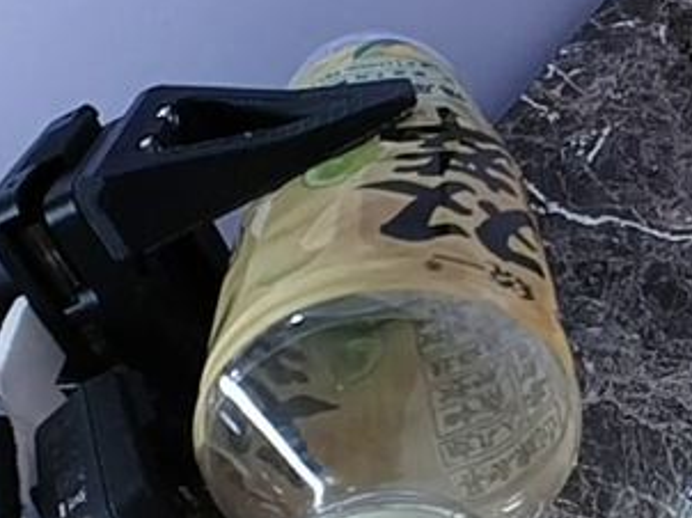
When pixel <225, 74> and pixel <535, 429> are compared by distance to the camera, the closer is pixel <535, 429>.
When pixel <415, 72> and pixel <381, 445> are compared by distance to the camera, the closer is pixel <381, 445>.
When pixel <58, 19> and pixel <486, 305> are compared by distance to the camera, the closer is pixel <486, 305>.
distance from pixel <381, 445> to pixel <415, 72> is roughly 0.13 meters
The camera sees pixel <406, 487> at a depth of 0.10 meters.
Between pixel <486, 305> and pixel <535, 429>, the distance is 0.02 meters.
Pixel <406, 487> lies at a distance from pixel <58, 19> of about 0.58 meters.
